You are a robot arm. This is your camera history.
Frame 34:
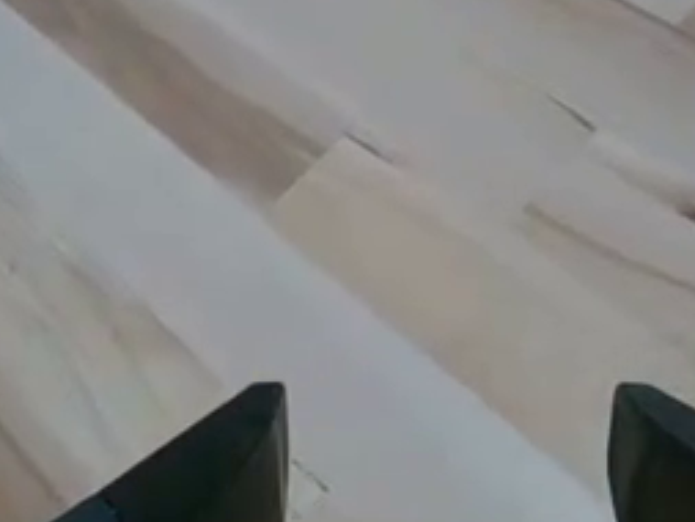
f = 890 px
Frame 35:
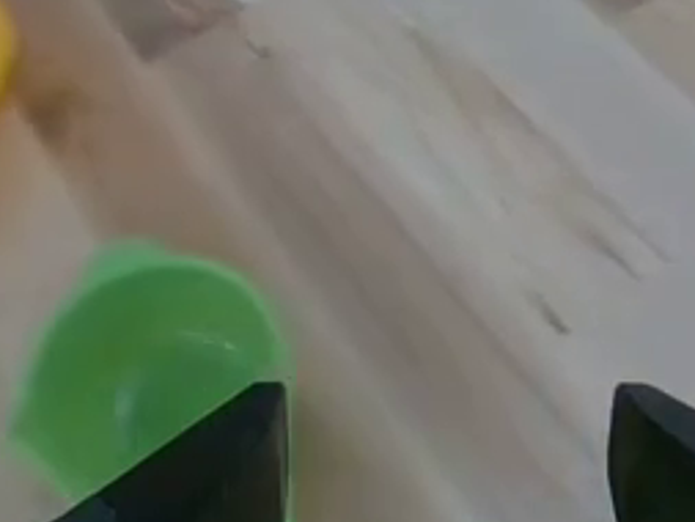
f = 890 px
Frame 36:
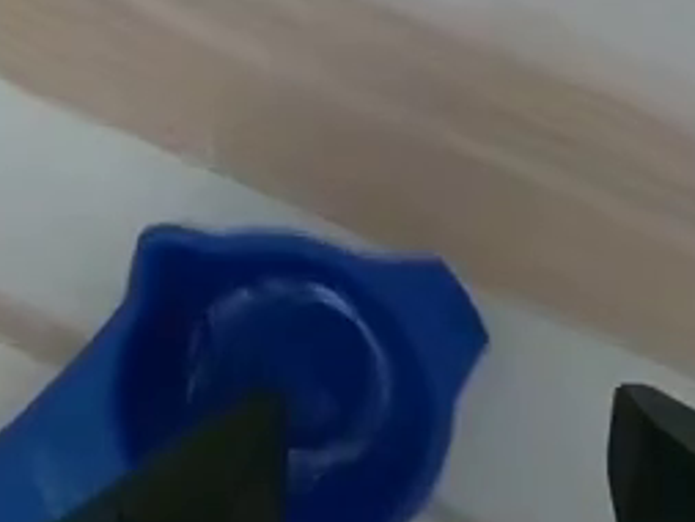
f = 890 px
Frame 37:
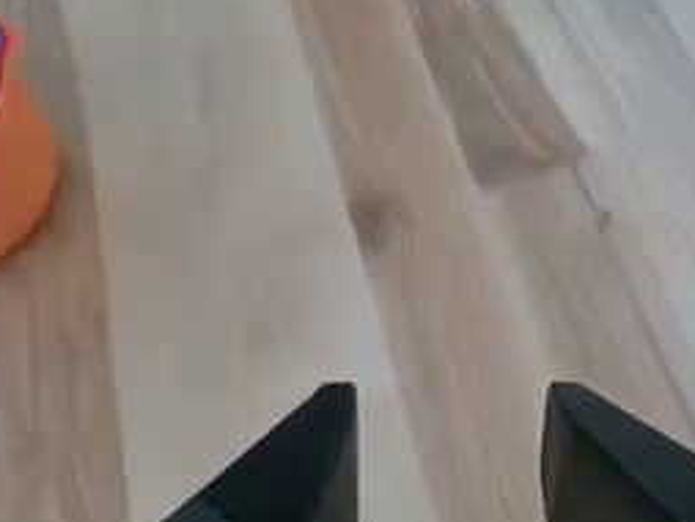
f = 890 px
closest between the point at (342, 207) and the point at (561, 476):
point at (561, 476)
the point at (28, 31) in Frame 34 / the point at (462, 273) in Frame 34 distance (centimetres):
20.6
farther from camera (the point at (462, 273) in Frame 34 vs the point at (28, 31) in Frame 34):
point at (28, 31) in Frame 34
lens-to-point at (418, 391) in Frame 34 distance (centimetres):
24.2
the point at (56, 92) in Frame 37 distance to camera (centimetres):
36.3
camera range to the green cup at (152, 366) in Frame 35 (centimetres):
24.5
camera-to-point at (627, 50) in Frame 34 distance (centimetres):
28.1
